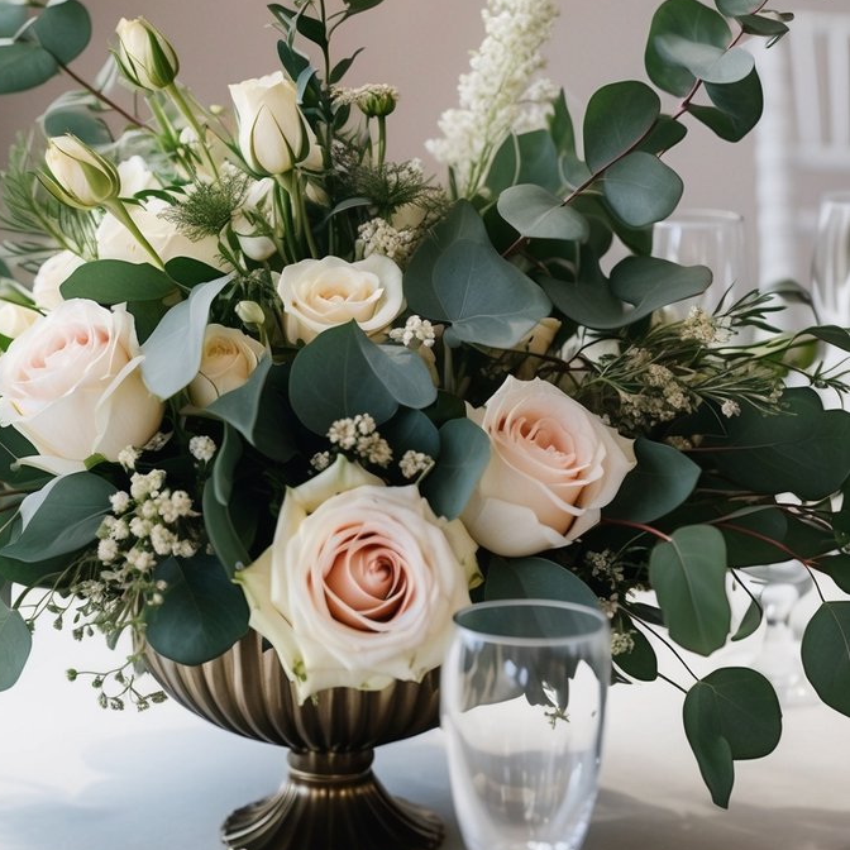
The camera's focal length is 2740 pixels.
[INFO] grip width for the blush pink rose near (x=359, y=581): 0.09 meters.
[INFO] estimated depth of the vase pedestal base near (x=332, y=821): 1.32 meters.
